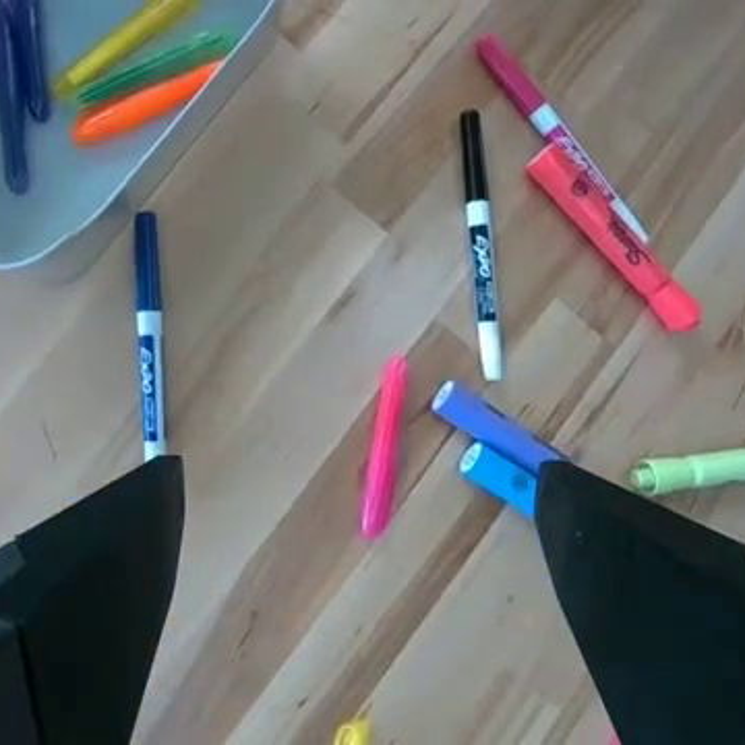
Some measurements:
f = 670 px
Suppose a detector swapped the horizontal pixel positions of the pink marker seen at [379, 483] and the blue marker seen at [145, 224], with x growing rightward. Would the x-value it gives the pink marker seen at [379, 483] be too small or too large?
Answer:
too small
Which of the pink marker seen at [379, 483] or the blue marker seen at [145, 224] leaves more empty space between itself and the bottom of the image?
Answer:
the blue marker
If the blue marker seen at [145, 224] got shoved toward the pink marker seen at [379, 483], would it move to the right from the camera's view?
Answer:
yes
